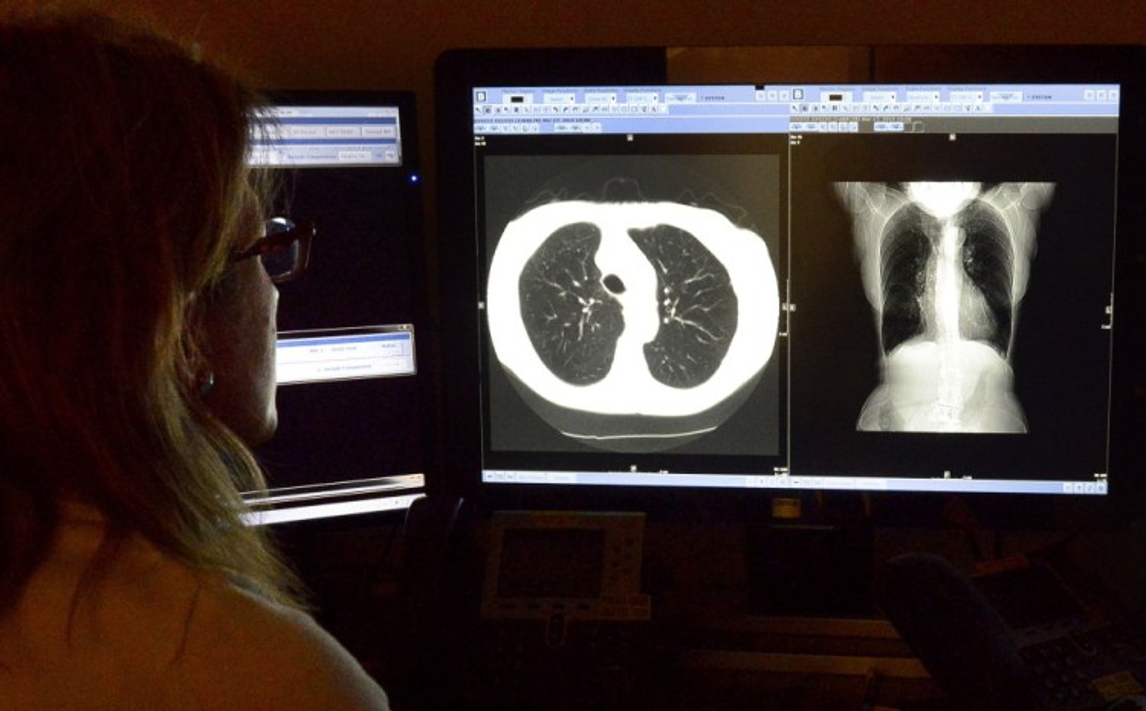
whats closer to the camera the computer monitor seen at [349, 309] or the eyeglasses seen at [281, 248] -> the eyeglasses
